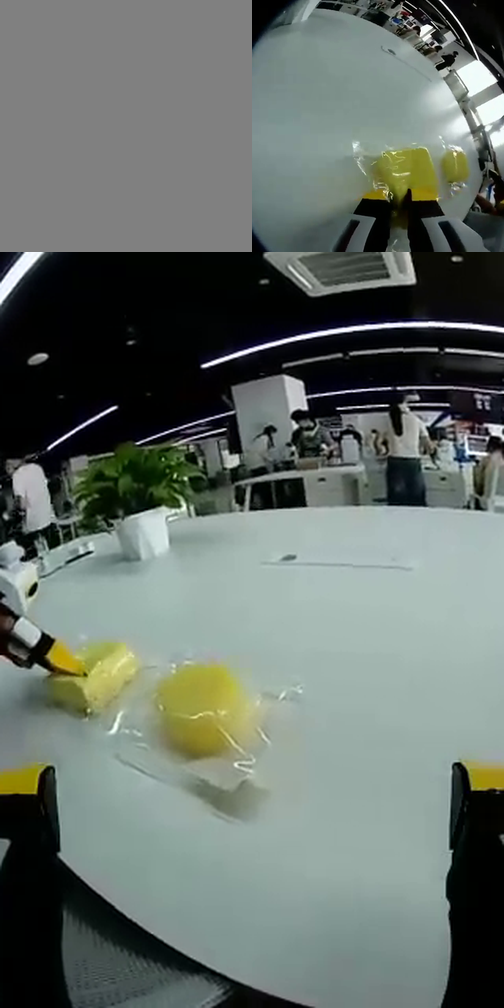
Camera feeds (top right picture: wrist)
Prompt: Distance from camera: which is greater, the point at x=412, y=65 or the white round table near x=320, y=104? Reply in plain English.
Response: Of the point at x=412, y=65 and the white round table near x=320, y=104, the more remote from the camera is the point at x=412, y=65.

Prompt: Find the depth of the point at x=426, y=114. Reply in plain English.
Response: The estimated depth of the point at x=426, y=114 from the camera is 24.0 cm.

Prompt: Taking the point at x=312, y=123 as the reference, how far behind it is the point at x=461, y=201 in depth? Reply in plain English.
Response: Compared with the point at x=312, y=123, the point at x=461, y=201 is farther from the lens by 8.6 cm.

